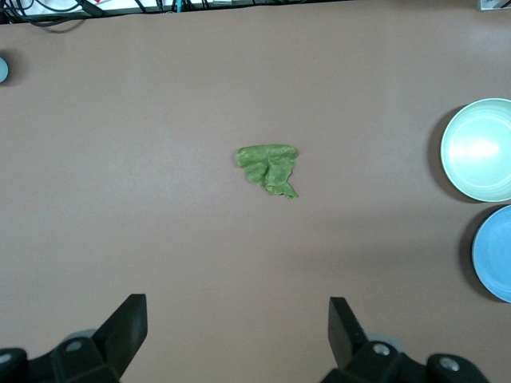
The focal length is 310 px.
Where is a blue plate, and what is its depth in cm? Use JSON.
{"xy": [494, 254], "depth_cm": 60.3}
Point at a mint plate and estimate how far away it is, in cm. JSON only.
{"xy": [479, 150], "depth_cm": 60.5}
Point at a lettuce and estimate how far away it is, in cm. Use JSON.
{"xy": [268, 167], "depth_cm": 61.3}
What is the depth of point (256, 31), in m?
0.618
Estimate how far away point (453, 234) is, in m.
0.613
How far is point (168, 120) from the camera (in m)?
0.623
